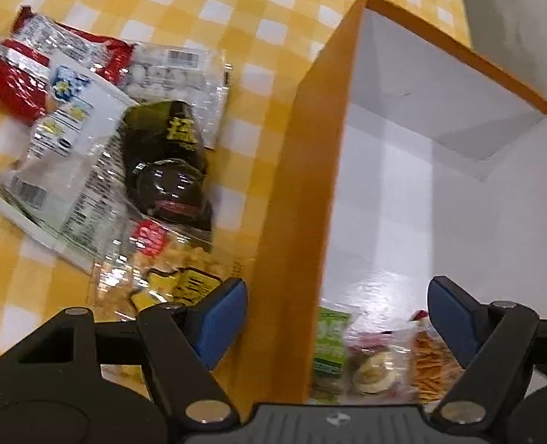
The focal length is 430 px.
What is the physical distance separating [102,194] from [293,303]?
132 mm

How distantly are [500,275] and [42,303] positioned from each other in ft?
1.17

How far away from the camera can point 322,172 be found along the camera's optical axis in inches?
8.56

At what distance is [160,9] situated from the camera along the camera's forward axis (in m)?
0.35

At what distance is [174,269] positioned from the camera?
0.797 feet

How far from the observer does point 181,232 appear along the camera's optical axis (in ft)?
0.85

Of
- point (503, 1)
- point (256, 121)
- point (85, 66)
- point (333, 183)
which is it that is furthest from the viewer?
point (503, 1)

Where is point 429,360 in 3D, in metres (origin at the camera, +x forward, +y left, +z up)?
(0.278, -0.106, -0.099)

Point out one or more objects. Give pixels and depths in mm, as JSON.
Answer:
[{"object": "box", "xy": [432, 201], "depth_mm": 374}]

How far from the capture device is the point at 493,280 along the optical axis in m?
0.35

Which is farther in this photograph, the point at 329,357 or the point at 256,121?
the point at 256,121

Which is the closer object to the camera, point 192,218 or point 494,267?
point 192,218

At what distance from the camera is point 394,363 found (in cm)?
27.2

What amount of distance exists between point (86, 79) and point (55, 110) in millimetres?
27

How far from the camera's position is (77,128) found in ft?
0.76

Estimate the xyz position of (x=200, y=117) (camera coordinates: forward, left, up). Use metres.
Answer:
(0.304, 0.054, 0.074)

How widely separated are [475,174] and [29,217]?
39.6 centimetres

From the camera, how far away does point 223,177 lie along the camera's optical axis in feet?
1.03
